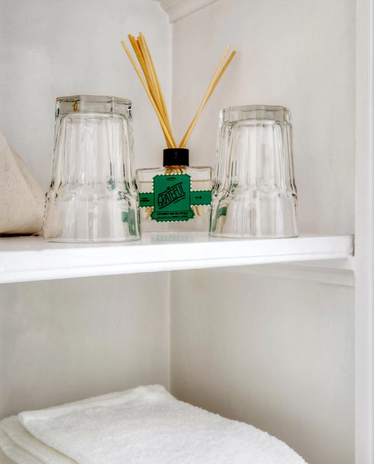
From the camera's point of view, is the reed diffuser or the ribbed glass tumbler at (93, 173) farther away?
reed diffuser

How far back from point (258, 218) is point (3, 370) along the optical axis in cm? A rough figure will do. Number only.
11

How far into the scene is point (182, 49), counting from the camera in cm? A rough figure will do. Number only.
86

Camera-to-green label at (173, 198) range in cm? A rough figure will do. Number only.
72

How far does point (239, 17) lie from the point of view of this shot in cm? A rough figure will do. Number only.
78

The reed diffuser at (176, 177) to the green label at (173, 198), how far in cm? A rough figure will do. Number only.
2

